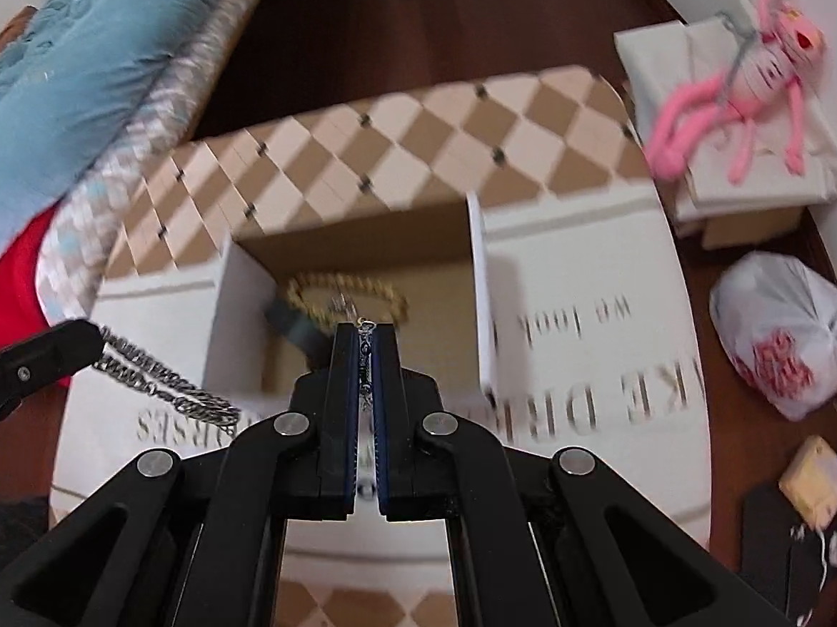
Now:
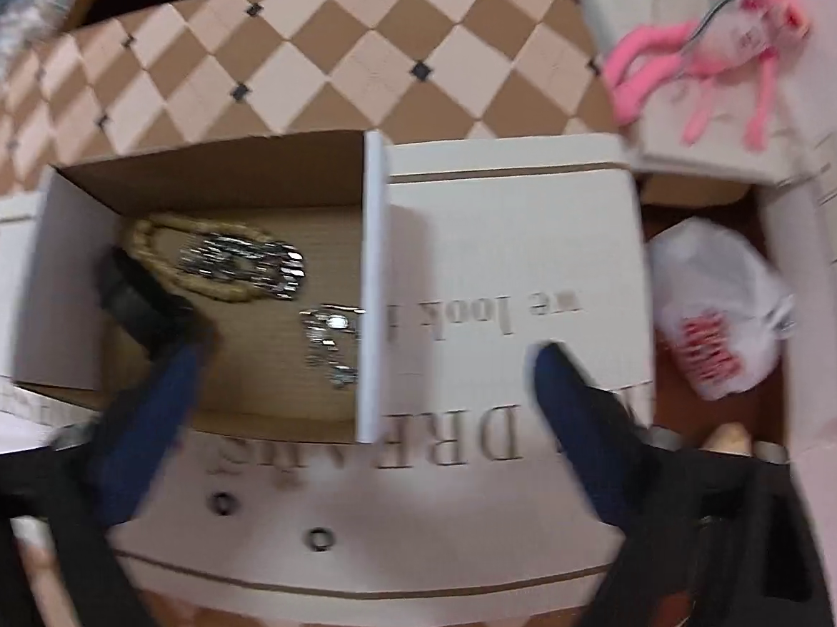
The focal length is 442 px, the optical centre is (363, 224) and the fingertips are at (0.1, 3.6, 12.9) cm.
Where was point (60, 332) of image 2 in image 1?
[237, 362]
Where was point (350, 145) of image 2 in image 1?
[453, 215]
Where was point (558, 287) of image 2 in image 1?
[614, 299]
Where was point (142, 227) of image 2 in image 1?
[293, 285]
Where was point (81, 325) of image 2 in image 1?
[252, 362]
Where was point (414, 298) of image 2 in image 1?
[510, 316]
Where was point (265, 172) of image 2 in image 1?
[390, 238]
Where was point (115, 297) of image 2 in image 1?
[291, 328]
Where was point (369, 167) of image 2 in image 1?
[472, 222]
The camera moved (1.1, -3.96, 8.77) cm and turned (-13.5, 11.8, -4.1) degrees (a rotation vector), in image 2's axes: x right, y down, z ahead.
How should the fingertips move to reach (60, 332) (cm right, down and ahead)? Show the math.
Same point in image 1: (237, 362)
Lens distortion: too large to triangulate
Depth by eye ≈ 19.4 cm
Right of the camera ≈ -16.6 cm
Down from the camera ≈ 5.9 cm
From the fingertips = (right, down, depth) − fingertips = (-16.6, 5.9, 19.4) − (0.1, 3.6, 12.9) = (-16.7, 2.3, 6.5) cm
Between the fingers? no
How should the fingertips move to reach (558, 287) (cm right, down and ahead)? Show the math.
Same point in image 1: (614, 299)
Lens distortion: too large to triangulate
Depth by eye ≈ 21.2 cm
Right of the camera ≈ 10.1 cm
Down from the camera ≈ 3.3 cm
From the fingertips = (right, down, depth) − fingertips = (10.1, 3.3, 21.2) − (0.1, 3.6, 12.9) = (10.0, -0.3, 8.3) cm
Between the fingers? no
